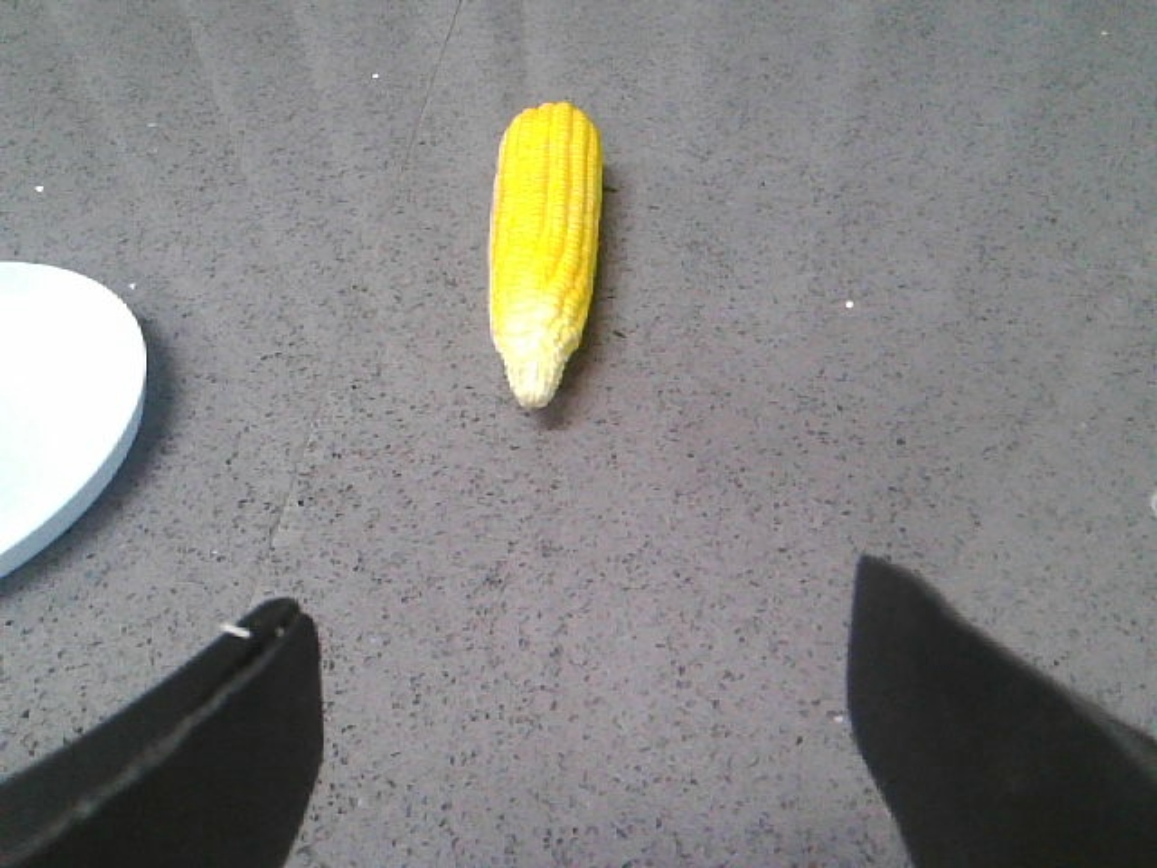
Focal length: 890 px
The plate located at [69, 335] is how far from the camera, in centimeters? 39.3 centimeters.
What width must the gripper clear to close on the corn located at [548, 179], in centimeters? 4.5 centimeters.
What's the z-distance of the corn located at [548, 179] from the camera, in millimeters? 398 millimeters.
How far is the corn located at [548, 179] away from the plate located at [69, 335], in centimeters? 22.1 centimeters.
